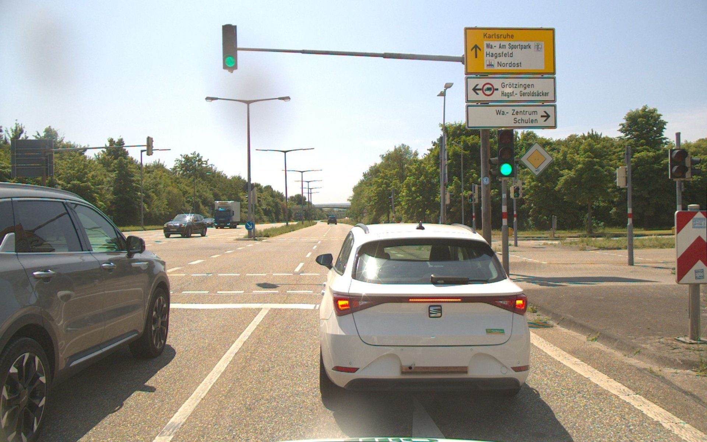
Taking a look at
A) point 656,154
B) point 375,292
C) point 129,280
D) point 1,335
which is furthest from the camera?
point 656,154

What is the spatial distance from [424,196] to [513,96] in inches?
1869

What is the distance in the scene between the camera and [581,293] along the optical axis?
10.8 meters

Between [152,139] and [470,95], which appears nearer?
[470,95]

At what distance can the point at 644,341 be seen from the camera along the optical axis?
22.0 feet

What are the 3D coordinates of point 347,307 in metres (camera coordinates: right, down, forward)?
(-0.09, 0.64, 4.45)

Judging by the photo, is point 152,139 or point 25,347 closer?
point 25,347

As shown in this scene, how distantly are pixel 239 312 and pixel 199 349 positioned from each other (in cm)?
277

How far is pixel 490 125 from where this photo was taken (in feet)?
54.0

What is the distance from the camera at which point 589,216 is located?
2267 inches

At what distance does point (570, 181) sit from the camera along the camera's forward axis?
46269 millimetres

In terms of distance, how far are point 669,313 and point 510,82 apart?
944cm

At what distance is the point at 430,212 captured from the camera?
6348 centimetres

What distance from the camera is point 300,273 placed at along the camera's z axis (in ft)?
52.7

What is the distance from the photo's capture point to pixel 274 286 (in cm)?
1306

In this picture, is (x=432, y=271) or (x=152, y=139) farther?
(x=152, y=139)

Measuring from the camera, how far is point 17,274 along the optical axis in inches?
148

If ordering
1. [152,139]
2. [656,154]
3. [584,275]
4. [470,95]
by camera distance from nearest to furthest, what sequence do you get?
[584,275]
[470,95]
[152,139]
[656,154]

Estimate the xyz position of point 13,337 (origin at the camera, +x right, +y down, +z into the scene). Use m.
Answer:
(-2.12, 0.71, 3.65)

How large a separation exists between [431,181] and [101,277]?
196ft

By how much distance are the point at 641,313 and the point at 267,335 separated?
17.1 feet

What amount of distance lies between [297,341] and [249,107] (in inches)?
1350

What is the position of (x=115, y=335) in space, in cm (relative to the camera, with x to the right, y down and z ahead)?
(-219, 101, 533)
